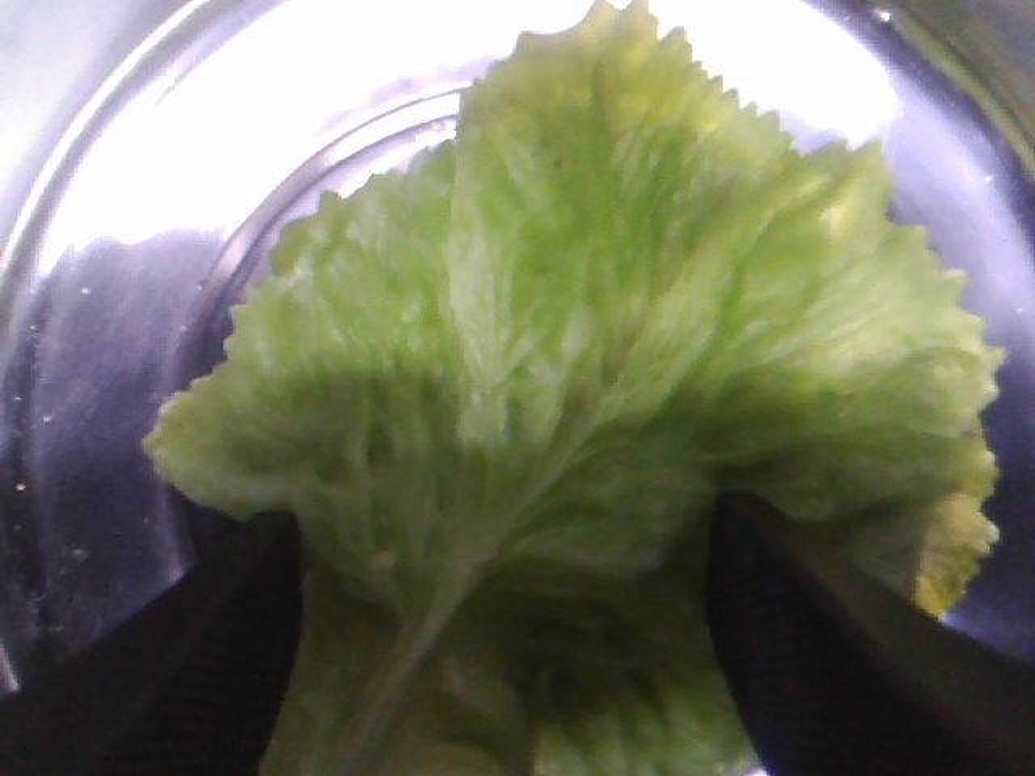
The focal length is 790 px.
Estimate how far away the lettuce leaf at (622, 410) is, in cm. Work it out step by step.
True size ≈ 10.5 cm
Opposite edges: (295, 673), (888, 198)
Size in the image = sqrt((888 - 295)^2 + (673 - 198)^2) = 760 px
Depth = focal length * true size / size in the image = 790 * 10.5 / 760 = 10.9 cm
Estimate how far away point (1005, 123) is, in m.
0.132
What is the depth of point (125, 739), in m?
0.064
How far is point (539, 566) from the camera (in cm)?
11.3
